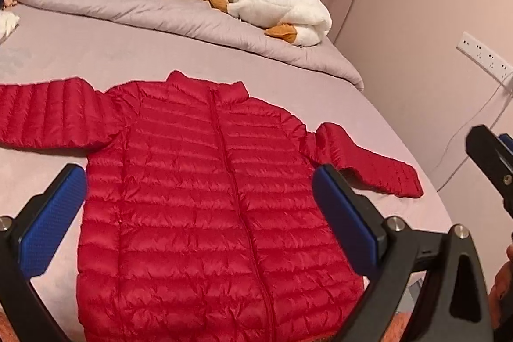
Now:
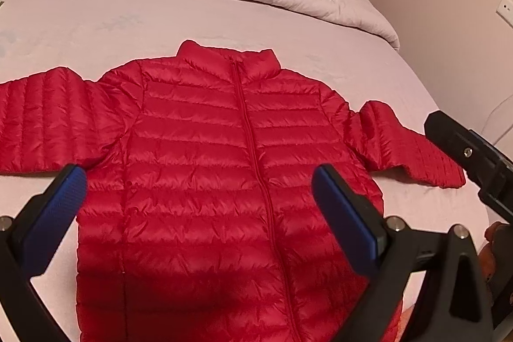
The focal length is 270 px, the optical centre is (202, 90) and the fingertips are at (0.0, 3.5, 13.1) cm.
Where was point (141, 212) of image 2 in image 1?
[136, 181]
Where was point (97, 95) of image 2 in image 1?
[105, 101]
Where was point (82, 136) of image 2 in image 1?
[93, 125]
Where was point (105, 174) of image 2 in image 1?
[110, 154]
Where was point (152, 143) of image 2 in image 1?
[145, 138]
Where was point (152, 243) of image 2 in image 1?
[143, 202]
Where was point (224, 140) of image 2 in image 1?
[200, 141]
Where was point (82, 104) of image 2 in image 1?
[94, 104]
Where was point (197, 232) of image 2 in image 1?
[178, 198]
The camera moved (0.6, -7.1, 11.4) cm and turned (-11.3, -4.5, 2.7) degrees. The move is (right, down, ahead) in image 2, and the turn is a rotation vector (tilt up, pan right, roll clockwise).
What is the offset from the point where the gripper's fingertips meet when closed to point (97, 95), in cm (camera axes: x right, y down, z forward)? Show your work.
Same point in image 1: (105, 101)
Lens distortion: small
Without the rotation = (105, 101) rotated by (11.3, 4.5, -2.7) degrees = (127, 52)
Disparity in y = 52 - 95 = -43 px
Pixels from centre = 52 - 90 = -38 px
Depth = (focal length * move down - pixels from centre * move ahead) / disparity = (270 * (-7.1) - (-38) * 11.4) / (-43) = (-1917 - (-433.2)) / (-43) = -1483.8 / (-43) = 34.5 cm
Right of the camera ≈ -14.1 cm
Down from the camera ≈ 0.7 cm
From the fingertips = (right, down, depth) - fingertips = (-14.1, 0.7, 34.5) - (0.0, 3.5, 13.1) = (-14.1, -2.8, 21.4) cm
Is that point where the fingertips would close? no
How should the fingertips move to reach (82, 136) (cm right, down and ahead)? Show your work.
Same point in image 1: (93, 125)
Lens distortion: large, but it mostly cancels out here
Without the rotation = (93, 125) rotated by (11.3, 4.5, -2.7) degrees = (118, 76)
Disparity in y = 76 - 136 = -60 px
Pixels from centre = 76 - 90 = -14 px
Depth = (focal length * move down - pixels from centre * move ahead) / disparity = (270 * (-7.1) - (-14) * 11.4) / (-60) = (-1917 - (-159.6)) / (-60) = -1757.4 / (-60) = 29.3 cm
Right of the camera ≈ -14.1 cm
Down from the camera ≈ 5.4 cm
From the fingertips = (right, down, depth) - fingertips = (-14.1, 5.4, 29.3) - (0.0, 3.5, 13.1) = (-14.1, 1.9, 16.2) cm
Is that point where the fingertips would close? no
